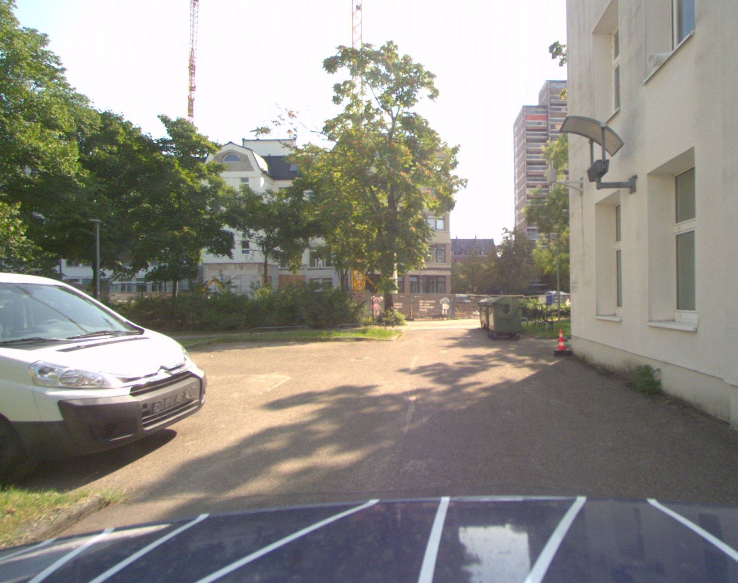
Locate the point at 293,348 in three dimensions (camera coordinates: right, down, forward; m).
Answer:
(-2.11, 1.77, 13.23)

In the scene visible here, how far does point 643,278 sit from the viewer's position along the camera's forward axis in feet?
17.5

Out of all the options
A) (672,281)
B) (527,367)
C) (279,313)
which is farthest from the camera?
(279,313)

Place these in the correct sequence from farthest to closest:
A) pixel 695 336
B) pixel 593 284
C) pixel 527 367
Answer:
pixel 527 367 → pixel 593 284 → pixel 695 336

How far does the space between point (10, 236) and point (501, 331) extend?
14.4m

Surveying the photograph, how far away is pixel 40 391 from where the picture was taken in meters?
3.88

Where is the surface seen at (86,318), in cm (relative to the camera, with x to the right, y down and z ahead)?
(-320, 33, 552)

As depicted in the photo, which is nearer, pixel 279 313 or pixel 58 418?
pixel 58 418

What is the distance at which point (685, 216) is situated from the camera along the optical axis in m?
5.16

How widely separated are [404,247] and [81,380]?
666 inches

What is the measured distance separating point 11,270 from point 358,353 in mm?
13878

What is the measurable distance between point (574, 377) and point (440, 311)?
22.6 metres

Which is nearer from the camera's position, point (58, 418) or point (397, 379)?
point (58, 418)

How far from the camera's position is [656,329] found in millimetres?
5235

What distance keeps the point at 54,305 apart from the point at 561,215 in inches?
815

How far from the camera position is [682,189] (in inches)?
199

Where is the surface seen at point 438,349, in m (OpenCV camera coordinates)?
(2.20, 1.71, 11.77)

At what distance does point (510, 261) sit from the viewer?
6320cm

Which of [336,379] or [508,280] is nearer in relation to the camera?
[336,379]

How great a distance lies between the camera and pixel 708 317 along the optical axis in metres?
3.91

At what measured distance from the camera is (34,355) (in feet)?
14.2

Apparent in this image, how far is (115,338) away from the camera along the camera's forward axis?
17.9 feet

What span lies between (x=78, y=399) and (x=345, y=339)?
10.1 m
